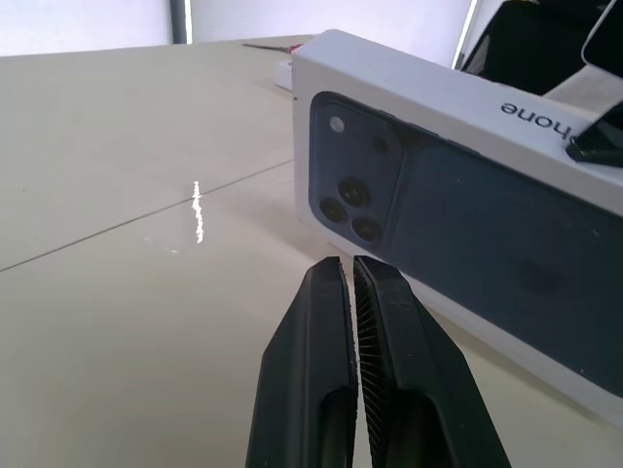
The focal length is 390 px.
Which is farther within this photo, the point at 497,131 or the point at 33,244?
the point at 33,244

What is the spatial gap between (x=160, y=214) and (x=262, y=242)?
0.073 metres

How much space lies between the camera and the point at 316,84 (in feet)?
0.504

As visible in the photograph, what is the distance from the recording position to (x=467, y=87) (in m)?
0.133

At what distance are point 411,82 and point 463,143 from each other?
0.029 meters

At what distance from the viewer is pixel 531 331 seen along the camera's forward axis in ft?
0.504

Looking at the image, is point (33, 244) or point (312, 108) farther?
point (33, 244)

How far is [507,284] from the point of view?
0.487ft

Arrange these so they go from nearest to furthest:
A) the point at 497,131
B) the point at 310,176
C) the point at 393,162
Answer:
1. the point at 497,131
2. the point at 393,162
3. the point at 310,176

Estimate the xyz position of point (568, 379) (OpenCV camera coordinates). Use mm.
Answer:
(109, 61, 163)

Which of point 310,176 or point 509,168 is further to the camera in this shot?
point 310,176

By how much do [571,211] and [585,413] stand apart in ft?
0.364

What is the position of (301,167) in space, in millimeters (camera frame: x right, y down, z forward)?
(-6, -35, 192)

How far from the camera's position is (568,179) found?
0.383ft

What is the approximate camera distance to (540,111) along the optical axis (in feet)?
0.411

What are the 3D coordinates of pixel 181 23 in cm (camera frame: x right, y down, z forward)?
(-31.6, -51.3, 91.7)

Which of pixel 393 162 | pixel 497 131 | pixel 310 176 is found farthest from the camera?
pixel 310 176

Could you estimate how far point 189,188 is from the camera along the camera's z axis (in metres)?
0.288

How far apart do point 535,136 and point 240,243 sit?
0.569ft

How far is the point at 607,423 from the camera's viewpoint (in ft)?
0.560

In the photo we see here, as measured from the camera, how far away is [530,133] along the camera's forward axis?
120 mm

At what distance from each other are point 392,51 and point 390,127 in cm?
3.2
